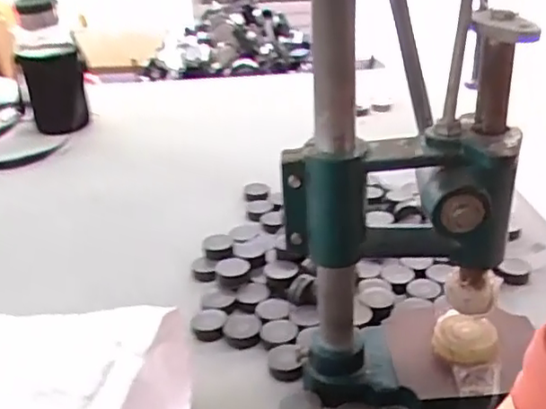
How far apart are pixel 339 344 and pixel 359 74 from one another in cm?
99.4

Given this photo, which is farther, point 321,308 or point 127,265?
point 127,265

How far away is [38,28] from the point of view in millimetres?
1019

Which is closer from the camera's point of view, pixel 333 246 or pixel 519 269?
pixel 333 246

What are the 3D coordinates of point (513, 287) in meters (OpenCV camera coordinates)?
(0.245, 0.085, 0.631)

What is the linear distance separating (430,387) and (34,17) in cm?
81.5

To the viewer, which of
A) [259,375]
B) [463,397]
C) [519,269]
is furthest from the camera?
[519,269]

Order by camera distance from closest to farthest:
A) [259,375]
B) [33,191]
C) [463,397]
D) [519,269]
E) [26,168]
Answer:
[463,397], [259,375], [519,269], [33,191], [26,168]

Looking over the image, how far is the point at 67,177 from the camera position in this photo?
0.880m

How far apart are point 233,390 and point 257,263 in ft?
0.528

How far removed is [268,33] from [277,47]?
0.167 meters

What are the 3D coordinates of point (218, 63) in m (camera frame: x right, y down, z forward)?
(-0.135, -0.355, 1.613)

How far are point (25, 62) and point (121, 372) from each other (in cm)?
75.0

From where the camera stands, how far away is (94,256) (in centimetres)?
73.0

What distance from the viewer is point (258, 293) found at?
62.5 centimetres

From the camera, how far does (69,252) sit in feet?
2.404

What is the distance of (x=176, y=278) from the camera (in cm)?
69.5

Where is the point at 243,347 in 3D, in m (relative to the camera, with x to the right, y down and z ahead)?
(-0.026, 0.128, 0.571)

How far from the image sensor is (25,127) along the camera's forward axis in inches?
44.46

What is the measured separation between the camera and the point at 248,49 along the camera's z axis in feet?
5.307

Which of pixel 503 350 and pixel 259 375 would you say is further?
pixel 259 375

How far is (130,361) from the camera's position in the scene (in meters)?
0.439

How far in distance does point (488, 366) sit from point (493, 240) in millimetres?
111
